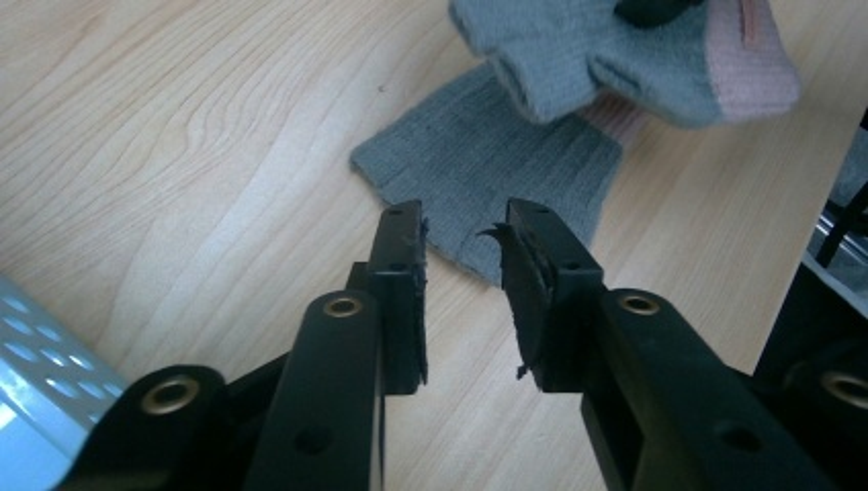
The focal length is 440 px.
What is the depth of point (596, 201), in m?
0.222
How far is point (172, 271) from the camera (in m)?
0.180
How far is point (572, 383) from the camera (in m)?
0.085
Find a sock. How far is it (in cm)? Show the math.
Pixel: (461, 156)
Edge pixels: (397, 121), (598, 208)
Size in pixels = √((598 − 397)² + (208 − 121)²) = 219 px
Actual size ≈ 10.8 cm
Depth = focal length × actual size / size in pixels = 440 × 10.8 / 219 = 21.7 cm
